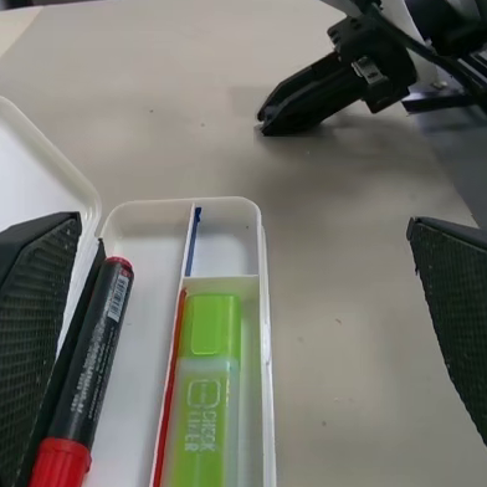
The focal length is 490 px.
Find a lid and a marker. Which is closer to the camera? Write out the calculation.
Lid: pixel (211, 316), depth ≈ 22.7 cm
Marker: pixel (62, 462), depth ≈ 17.4 cm
Compare the depths: 17.4 < 22.7
Closer: marker
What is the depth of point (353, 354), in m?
0.213
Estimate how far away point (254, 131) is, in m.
0.374
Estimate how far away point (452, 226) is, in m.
0.092
